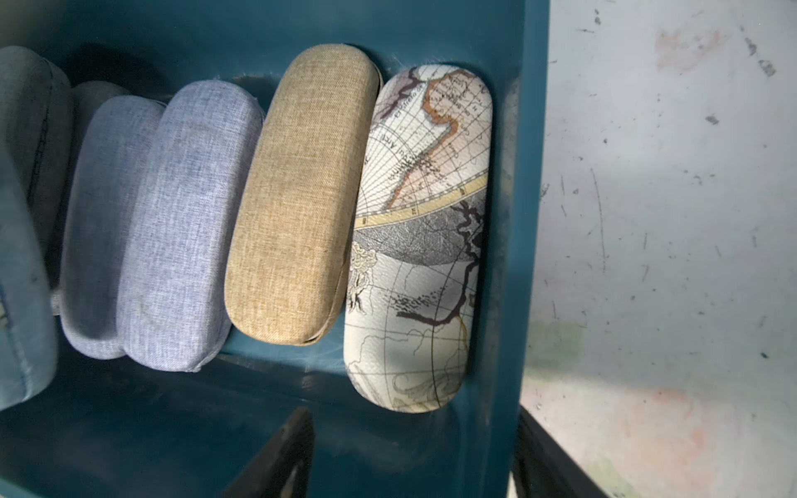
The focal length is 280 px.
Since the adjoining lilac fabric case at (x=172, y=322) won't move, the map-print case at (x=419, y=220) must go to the left in the image to meet it.
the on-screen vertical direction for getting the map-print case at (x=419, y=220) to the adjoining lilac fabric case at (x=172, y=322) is down
